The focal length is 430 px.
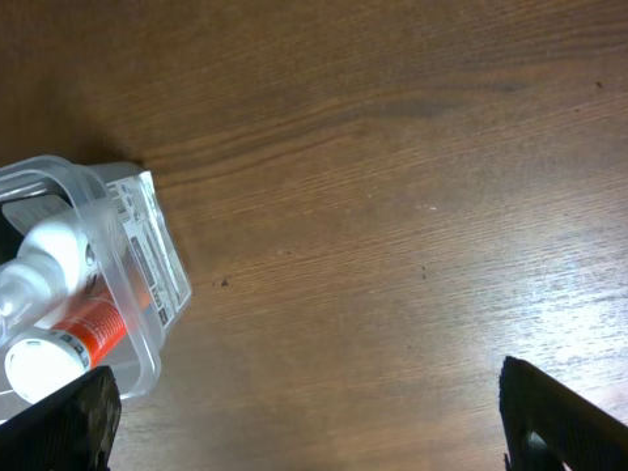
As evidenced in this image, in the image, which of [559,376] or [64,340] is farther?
[559,376]

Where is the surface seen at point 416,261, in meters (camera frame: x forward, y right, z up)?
(0.296, 0.070, -0.018)

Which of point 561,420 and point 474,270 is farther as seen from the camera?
point 474,270

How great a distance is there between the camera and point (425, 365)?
1.042 ft

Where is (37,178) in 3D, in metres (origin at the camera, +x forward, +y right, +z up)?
(0.194, -0.132, 0.027)

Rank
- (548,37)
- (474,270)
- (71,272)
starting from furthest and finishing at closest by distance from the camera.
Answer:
(474,270) > (548,37) > (71,272)

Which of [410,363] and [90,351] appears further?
[410,363]

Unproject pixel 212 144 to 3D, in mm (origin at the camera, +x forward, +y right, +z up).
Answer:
(282, -68, 61)

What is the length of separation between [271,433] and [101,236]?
0.732 feet

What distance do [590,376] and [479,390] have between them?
0.077 meters

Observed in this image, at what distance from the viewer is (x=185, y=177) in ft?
0.947

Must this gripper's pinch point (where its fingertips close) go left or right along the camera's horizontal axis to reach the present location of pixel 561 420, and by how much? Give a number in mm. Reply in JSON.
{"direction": "right", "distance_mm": 48}

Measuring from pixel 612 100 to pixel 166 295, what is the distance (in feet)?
0.973

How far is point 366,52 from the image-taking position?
0.861 ft

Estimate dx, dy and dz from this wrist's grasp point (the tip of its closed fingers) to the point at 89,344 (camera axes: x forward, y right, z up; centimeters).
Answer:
(9.4, -9.8, -1.6)

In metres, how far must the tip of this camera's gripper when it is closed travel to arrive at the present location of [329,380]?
0.243

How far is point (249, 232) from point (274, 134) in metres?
0.070

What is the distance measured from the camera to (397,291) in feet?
0.994

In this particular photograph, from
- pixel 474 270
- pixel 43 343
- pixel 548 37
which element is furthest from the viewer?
pixel 474 270

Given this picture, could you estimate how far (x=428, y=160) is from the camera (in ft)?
0.911

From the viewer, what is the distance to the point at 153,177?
0.290 m

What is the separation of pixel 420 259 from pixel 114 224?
0.196 metres

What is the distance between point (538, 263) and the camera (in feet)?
0.959

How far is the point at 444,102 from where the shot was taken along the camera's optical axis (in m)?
0.268

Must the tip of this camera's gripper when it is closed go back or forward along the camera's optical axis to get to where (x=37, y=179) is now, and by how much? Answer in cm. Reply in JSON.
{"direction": "forward", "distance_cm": 10.2}

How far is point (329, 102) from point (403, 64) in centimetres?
5.1

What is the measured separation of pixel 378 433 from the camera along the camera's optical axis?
33.6 cm
